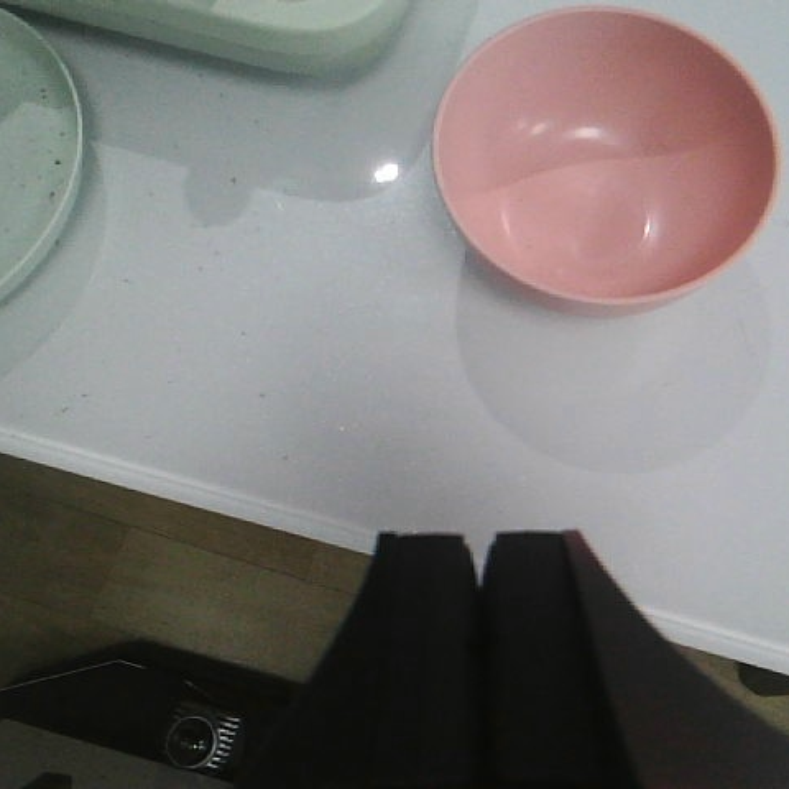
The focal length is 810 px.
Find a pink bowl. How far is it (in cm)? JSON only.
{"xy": [607, 147], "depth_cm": 36.2}
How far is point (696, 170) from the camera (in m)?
0.348
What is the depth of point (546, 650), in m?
0.086
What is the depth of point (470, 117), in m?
0.332
